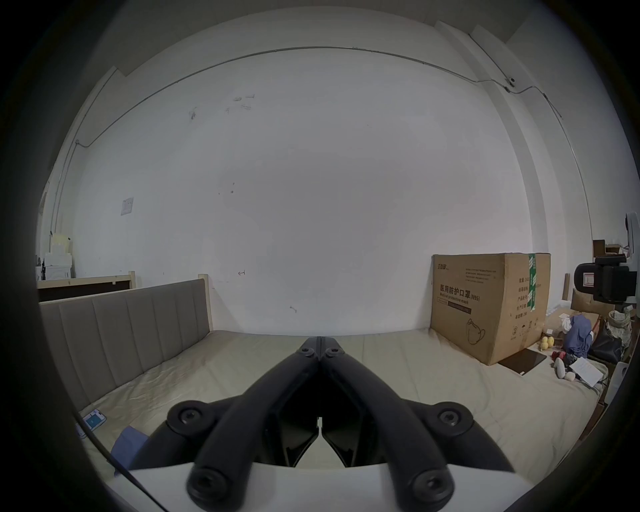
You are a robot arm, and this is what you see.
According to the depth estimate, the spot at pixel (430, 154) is 44.4 in from the camera.
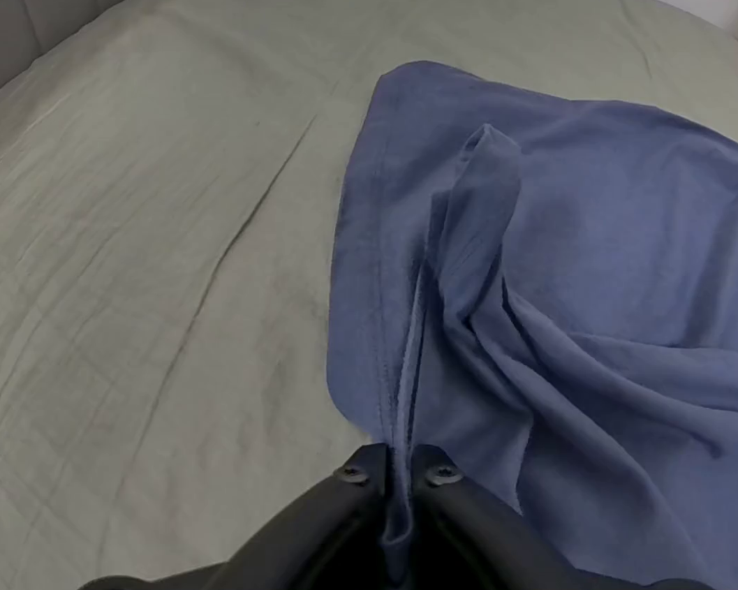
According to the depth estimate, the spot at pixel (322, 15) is 13.9 in from the camera.
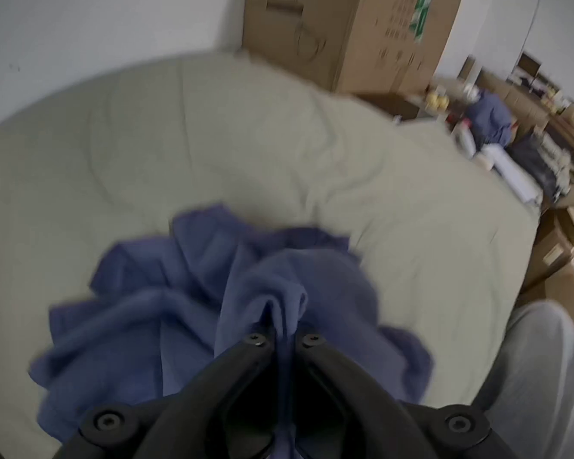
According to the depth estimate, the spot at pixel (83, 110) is 16.0 in from the camera.
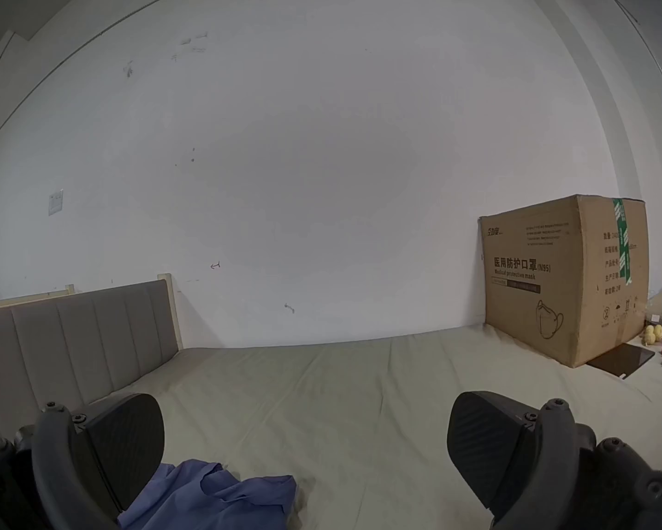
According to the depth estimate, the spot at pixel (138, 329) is 32.4 in from the camera.
